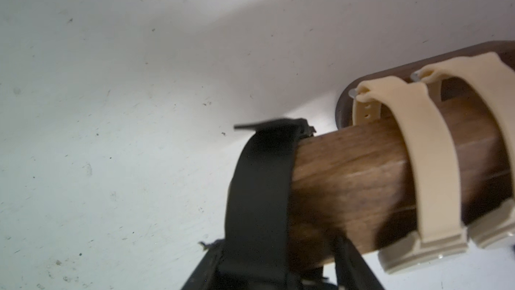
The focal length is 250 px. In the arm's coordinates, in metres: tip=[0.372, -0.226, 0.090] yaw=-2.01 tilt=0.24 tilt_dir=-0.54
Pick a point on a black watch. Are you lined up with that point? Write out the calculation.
Black watch: at (260, 193)
Where the gripper would land: (285, 251)
Error right in the image ≈ -0.008 m
Error up in the image ≈ 0.029 m
Image right, in the arm's axes = (cos(yaw), sin(yaw)) = (cos(-2.01), sin(-2.01)) = (-0.425, -0.905)
Image up, in the arm's axes = (-sin(yaw), cos(yaw)) = (0.905, -0.425)
Move = error right · image right + error up · image up = -0.008 · (-0.425, -0.905) + 0.029 · (0.905, -0.425) = (0.030, -0.005) m
New position = tip + move = (0.372, -0.226) + (0.030, -0.005) = (0.402, -0.231) m
Distance to move = √(0.030² + (-0.005)²) = 0.030 m
Lined up (within 0.02 m)? 0.030 ≥ 0.02, so no
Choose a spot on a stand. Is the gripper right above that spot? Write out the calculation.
Stand: at (352, 170)
Where the gripper would land: (285, 251)
Error right in the image ≈ 0.022 m
Error up in the image ≈ 0.036 m
Image right, in the arm's axes = (cos(yaw), sin(yaw)) = (cos(-2.01), sin(-2.01)) = (-0.425, -0.905)
Image up, in the arm's axes = (-sin(yaw), cos(yaw)) = (0.905, -0.425)
Move = error right · image right + error up · image up = 0.022 · (-0.425, -0.905) + 0.036 · (0.905, -0.425) = (0.023, -0.035) m
New position = tip + move = (0.372, -0.226) + (0.023, -0.035) = (0.395, -0.261) m
Distance to move = √(0.023² + (-0.035)²) = 0.042 m
Lined up (within 0.02 m)? 0.042 ≥ 0.02, so no
